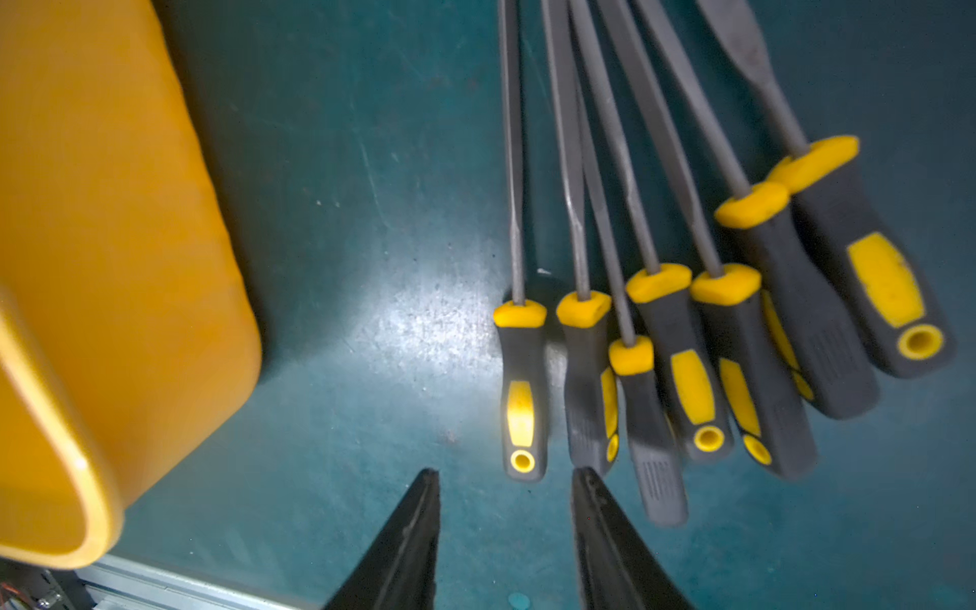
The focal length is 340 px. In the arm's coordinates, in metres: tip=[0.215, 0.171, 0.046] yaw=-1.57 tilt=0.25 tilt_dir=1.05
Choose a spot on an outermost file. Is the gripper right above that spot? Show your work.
Outermost file: pixel (519, 391)
Spot straight below the gripper: (505, 439)
Offset right in the picture ≈ 0.004 m
Offset up in the picture ≈ 0.017 m
Picture right, in the arm's axes = (cos(yaw), sin(yaw)) = (cos(-1.57), sin(-1.57)) = (0.001, -1.000)
Picture up, in the arm's axes = (-sin(yaw), cos(yaw)) = (1.000, 0.001)
Move = offset right × picture right + offset up × picture up = 0.004 × (0.001, -1.000) + 0.017 × (1.000, 0.001) = (0.017, -0.004) m
Goal = tip + move = (0.215, 0.171) + (0.017, -0.004) = (0.232, 0.167) m
Length of the move = √(0.017² + (-0.004)²) = 0.017 m
Lined up (within 0.02 m)? 0.017 < 0.02, so yes
